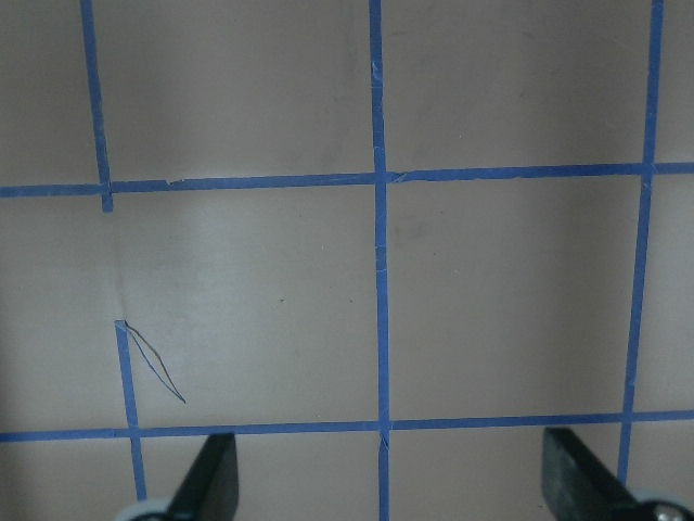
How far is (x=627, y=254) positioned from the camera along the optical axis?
0.463 m

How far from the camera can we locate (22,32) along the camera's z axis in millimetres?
427

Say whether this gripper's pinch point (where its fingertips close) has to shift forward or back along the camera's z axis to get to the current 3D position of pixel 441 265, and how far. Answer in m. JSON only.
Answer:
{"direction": "forward", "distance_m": 0.304}

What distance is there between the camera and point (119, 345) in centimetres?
47.9

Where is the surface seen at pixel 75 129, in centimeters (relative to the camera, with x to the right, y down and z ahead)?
(-24.0, -11.5, 44.2)

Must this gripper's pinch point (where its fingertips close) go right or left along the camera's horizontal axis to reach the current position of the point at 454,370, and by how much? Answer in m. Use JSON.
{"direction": "right", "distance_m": 0.090}

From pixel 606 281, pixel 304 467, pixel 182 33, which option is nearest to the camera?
pixel 182 33

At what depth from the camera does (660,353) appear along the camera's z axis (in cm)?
48.1

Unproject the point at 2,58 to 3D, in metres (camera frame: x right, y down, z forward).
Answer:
(-0.299, -0.174, 0.431)

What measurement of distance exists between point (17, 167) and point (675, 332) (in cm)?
62.4

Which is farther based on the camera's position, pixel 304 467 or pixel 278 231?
pixel 304 467

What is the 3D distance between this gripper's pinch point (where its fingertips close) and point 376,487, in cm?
38.8

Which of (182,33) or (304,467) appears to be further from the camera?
(304,467)

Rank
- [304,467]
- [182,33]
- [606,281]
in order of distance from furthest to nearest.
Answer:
[304,467], [606,281], [182,33]

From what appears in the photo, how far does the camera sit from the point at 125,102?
43.7cm

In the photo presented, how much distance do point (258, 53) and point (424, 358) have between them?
12.31 inches

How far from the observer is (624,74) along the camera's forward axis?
43.3cm

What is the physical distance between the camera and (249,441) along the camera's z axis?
0.498m

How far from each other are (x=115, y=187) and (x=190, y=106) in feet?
0.325

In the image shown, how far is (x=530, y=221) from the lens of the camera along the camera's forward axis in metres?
0.457

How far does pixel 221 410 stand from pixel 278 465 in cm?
7.9

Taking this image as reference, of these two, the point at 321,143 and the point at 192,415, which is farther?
the point at 192,415

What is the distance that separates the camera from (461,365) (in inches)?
19.02

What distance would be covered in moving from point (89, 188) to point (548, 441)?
1.440ft

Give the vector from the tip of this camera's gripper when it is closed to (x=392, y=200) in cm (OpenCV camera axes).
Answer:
(2.7, -11.2, 29.3)

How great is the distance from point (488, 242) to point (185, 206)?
0.906 ft

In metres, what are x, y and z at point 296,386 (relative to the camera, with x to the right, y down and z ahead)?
(-0.051, 0.122, 0.487)
